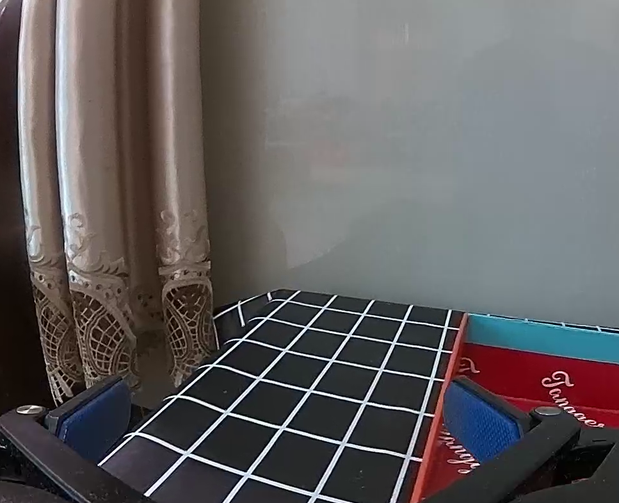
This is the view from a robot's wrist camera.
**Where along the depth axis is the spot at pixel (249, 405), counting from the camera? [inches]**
The camera is 12.1 inches from the spot at pixel (249, 405).

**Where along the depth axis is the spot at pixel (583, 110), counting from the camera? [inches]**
The camera is 16.5 inches from the spot at pixel (583, 110).

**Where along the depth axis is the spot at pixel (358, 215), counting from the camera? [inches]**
The camera is 20.9 inches from the spot at pixel (358, 215).

